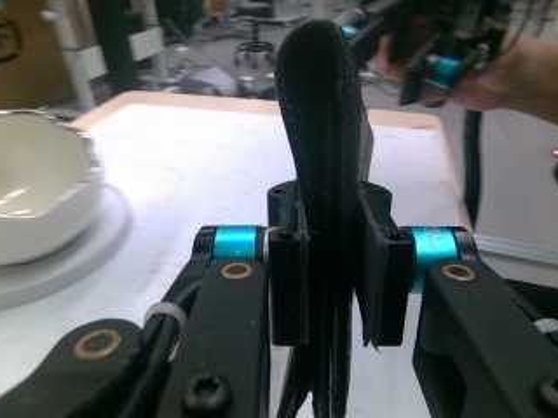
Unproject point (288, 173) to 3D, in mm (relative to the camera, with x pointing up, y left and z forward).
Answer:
(43, -12, 458)

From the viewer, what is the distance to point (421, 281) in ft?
0.27

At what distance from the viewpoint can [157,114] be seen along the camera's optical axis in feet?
2.02

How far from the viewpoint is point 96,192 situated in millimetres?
318

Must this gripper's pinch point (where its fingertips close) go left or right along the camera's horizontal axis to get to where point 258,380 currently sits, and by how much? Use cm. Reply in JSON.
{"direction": "left", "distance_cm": 1.7}

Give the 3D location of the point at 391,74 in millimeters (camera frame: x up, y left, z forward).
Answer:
(103, -86, 286)

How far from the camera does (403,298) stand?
81 millimetres

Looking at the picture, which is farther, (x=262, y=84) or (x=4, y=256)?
(x=262, y=84)

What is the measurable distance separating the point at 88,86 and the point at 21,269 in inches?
83.86

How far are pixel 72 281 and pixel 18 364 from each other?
0.07 metres

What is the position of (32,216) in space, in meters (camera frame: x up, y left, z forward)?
(-0.006, 0.172, 0.269)

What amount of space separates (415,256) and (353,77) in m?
0.04

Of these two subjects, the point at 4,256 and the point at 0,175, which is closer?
the point at 4,256

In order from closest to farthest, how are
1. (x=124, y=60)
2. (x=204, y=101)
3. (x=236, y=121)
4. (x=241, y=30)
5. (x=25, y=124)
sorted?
(x=25, y=124), (x=236, y=121), (x=204, y=101), (x=124, y=60), (x=241, y=30)

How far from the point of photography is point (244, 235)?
0.09 metres

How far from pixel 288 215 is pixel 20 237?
259mm

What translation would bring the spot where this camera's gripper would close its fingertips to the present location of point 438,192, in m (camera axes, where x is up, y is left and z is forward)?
(0.026, -0.166, 0.307)

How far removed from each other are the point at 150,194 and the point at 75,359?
1.258 feet

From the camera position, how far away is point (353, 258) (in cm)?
9.4

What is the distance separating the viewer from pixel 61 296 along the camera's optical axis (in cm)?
30.0

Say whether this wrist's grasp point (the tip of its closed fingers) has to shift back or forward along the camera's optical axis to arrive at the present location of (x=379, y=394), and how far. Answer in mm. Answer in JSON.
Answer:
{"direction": "forward", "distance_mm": 118}

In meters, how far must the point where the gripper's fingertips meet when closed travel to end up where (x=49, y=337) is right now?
0.25

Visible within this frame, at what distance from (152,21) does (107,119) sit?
2.14m

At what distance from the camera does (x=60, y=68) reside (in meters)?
2.46

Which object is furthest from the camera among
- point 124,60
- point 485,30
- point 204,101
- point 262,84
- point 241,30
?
point 241,30

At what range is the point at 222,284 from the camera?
0.234ft

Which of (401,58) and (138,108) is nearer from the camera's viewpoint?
(401,58)
